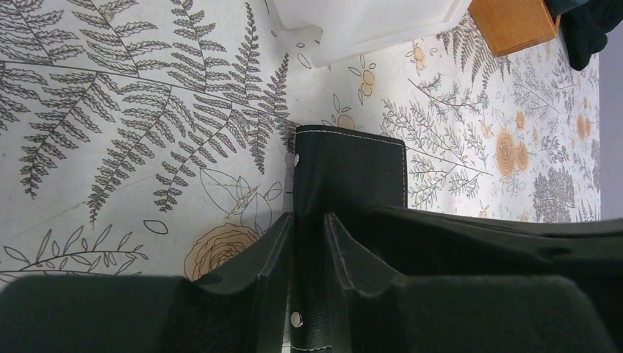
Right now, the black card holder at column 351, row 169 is 3.5 cm from the gripper tips.
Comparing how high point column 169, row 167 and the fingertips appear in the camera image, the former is higher.
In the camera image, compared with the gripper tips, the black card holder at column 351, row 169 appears higher.
